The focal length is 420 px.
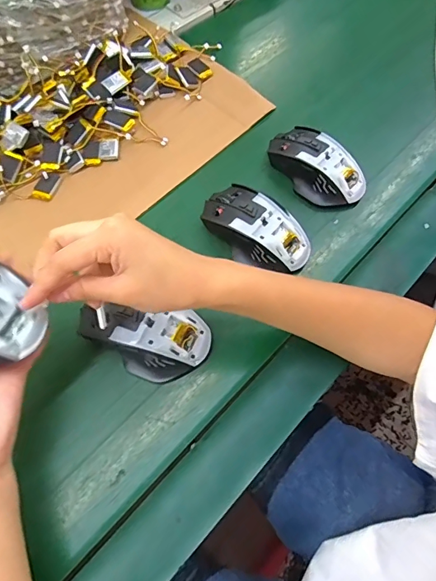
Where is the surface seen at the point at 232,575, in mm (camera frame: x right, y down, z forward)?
(16, 297, 465)

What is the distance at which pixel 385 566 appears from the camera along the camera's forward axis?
0.339 meters

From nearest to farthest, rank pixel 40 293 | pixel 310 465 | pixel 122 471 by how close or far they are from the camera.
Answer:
pixel 40 293 < pixel 122 471 < pixel 310 465

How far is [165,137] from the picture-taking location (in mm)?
490

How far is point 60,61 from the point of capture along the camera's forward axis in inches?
19.82

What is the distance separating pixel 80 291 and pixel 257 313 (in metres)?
0.126

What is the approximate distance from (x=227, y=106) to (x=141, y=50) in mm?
138

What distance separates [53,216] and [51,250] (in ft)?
0.603

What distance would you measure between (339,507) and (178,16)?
26.47 inches

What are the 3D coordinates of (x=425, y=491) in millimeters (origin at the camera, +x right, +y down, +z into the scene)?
(228, 218, 468)

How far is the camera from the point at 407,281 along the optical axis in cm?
40.1

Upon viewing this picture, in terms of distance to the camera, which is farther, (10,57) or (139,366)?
(10,57)

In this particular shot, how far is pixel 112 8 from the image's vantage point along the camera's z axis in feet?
1.712

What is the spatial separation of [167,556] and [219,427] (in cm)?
9.4

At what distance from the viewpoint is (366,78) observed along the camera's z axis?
1.115 metres

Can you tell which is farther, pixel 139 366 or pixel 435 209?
pixel 435 209

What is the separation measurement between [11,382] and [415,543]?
1.031ft

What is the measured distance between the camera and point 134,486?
34.8 cm

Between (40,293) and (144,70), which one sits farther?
(144,70)

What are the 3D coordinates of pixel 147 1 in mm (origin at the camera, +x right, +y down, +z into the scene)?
(-103, -425, 591)

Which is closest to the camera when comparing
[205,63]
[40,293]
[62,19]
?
[40,293]

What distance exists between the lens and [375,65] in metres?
1.056

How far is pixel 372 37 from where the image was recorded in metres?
1.008
